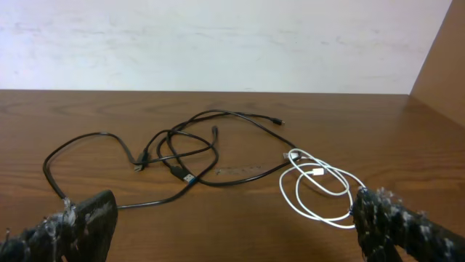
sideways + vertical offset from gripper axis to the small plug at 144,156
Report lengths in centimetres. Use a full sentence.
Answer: The in-plane displacement from the gripper axis to the small plug at 144,156 amounts to 13.9 cm to the left and 12.3 cm down.
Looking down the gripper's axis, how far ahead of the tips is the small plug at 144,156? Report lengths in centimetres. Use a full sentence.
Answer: For the fingertips to be even with the small plug at 144,156, the arm must advance 25.2 cm.
